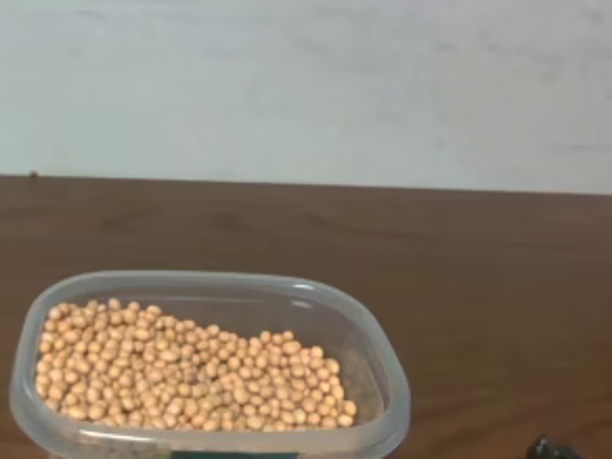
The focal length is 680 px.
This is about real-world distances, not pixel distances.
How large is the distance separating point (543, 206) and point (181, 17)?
368 millimetres

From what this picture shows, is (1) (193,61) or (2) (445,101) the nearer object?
(1) (193,61)

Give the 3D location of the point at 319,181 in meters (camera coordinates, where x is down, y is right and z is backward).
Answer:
(-0.044, 0.009, -0.651)

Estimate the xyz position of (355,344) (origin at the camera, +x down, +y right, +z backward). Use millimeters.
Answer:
(54, 22, -324)

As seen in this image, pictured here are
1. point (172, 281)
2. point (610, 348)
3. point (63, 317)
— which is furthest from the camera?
point (610, 348)

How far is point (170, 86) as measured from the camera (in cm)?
57.7

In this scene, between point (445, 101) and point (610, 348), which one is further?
point (445, 101)

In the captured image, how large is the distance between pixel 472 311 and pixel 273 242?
5.93 inches

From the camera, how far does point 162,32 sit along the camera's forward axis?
55.6 centimetres

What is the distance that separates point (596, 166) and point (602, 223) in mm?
80

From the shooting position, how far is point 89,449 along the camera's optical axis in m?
0.224

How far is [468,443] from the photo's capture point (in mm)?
364

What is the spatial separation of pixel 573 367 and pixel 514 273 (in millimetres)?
115

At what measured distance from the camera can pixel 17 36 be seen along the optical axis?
52.6cm

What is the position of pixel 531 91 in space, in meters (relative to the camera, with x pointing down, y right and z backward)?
(-0.121, 0.193, -0.666)

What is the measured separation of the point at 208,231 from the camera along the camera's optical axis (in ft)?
1.758

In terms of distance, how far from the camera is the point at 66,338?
274 millimetres

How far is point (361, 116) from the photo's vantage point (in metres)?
0.634

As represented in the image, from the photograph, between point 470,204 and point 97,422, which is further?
point 470,204

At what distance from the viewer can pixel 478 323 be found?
18.73 inches

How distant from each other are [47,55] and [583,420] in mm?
458

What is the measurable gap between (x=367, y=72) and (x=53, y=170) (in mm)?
286

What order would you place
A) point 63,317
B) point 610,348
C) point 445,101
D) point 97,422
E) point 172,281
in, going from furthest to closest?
1. point 445,101
2. point 610,348
3. point 172,281
4. point 63,317
5. point 97,422
